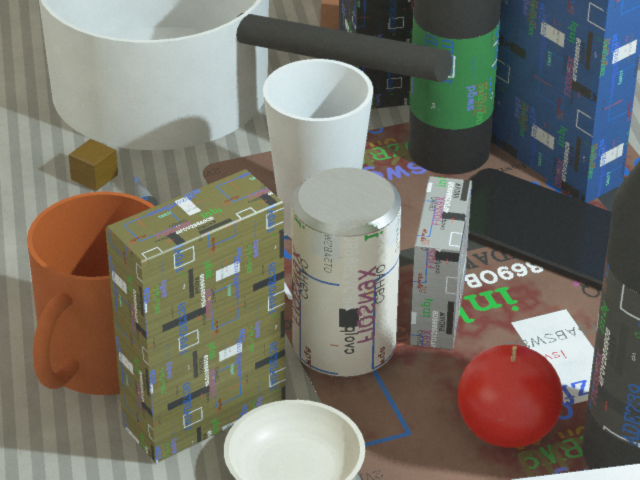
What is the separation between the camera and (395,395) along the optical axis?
116.5 centimetres

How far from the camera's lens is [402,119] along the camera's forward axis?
1.399 meters

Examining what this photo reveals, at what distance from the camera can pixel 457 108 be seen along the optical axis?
51.50 inches

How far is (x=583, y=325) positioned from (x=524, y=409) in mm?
141

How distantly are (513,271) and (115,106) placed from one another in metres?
0.314

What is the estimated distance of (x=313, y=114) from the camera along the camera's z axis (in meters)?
1.279

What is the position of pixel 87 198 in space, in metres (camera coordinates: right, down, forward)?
(-0.146, -0.026, 1.172)

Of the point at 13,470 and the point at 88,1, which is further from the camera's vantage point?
the point at 88,1

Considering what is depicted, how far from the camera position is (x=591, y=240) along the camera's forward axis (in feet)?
4.176

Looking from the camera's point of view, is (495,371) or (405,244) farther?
(405,244)

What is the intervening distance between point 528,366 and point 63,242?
305 millimetres

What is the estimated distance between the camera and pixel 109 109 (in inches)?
53.16

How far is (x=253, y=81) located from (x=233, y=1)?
100 millimetres

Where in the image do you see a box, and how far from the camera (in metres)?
(198, 312), 1.070 metres

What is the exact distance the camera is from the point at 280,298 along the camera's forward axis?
3.630 ft

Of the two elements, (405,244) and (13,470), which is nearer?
(13,470)

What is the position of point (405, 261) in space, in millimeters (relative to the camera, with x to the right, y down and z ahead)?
(58, 15, 1268)

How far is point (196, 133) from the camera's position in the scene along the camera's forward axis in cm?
136.5
